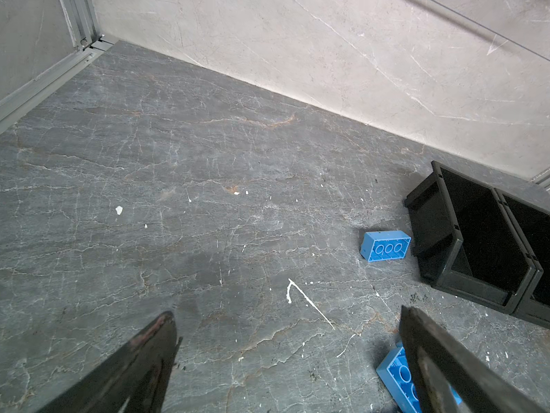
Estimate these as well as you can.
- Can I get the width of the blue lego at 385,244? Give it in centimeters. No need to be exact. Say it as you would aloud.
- Four centimetres
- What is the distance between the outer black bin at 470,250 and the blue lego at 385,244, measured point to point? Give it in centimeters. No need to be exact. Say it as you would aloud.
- Eighteen centimetres
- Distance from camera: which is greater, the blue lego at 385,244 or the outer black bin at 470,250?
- The outer black bin
